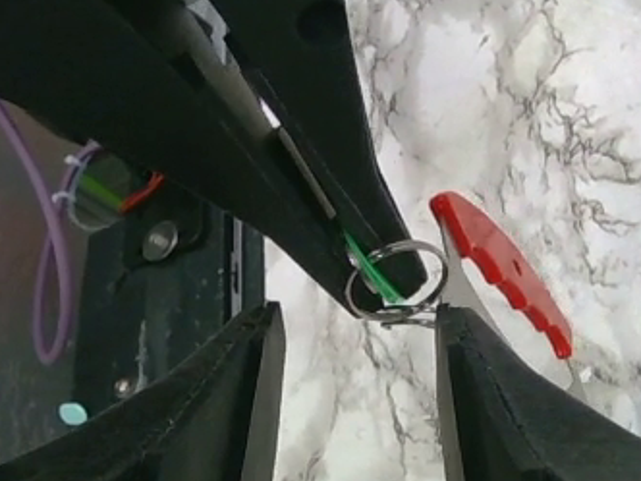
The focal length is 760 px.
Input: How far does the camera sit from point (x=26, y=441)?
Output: Around 527 millimetres
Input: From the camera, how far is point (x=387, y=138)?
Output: Around 467 millimetres
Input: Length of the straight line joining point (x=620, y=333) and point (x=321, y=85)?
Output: Around 264 millimetres
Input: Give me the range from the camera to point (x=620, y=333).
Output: Around 337 millimetres
